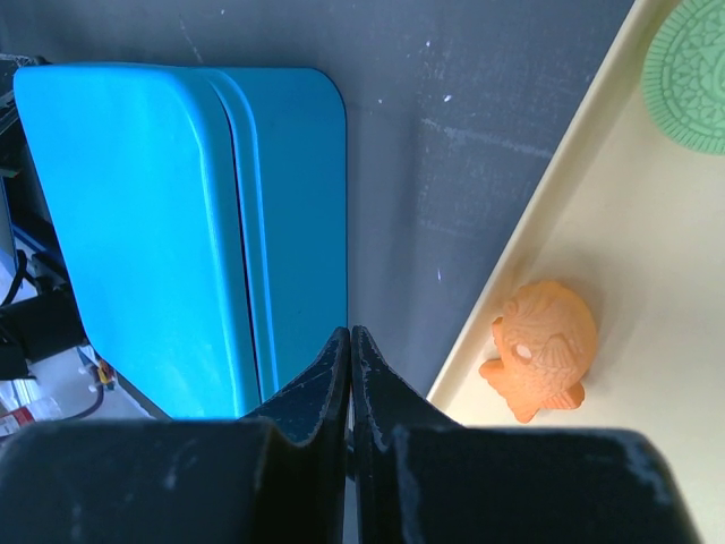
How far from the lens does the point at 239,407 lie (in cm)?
19.6

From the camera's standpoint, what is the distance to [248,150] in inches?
6.38

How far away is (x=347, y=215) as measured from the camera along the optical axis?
0.214 meters

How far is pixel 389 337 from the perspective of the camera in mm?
224

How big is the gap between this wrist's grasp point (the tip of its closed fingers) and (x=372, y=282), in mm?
72

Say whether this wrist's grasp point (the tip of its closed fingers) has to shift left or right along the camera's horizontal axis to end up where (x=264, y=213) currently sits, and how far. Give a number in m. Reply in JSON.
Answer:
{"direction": "left", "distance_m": 0.035}

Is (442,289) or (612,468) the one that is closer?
(612,468)

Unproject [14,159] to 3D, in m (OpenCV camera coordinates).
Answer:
(-0.238, -0.080, 0.299)

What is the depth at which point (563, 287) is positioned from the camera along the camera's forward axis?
0.501ft

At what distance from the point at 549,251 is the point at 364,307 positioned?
9.9 centimetres

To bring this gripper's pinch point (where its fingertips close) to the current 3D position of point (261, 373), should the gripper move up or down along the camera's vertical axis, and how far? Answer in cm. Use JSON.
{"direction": "down", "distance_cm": 2.3}

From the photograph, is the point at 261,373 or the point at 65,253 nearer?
the point at 261,373

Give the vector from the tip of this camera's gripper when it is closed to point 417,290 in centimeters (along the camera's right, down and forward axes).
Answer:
(2.9, -1.3, 5.5)

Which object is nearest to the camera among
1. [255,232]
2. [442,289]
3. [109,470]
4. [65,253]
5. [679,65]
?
[109,470]

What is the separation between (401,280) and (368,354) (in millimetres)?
96

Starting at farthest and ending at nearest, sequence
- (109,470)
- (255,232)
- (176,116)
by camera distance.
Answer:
(255,232) → (176,116) → (109,470)

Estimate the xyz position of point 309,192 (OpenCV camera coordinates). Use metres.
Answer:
(-0.022, -0.036, 0.190)

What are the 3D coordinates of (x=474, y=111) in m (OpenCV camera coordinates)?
(0.041, -0.060, 0.161)

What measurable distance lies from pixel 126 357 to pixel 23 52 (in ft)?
0.928

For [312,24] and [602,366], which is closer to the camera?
[602,366]

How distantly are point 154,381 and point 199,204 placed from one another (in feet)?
0.465

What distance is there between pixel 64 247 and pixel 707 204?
1.086 ft

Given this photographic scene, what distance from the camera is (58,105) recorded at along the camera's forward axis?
214 millimetres

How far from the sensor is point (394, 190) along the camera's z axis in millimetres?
193

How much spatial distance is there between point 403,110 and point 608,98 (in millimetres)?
75

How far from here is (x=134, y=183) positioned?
189mm

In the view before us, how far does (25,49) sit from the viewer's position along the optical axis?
0.358 m
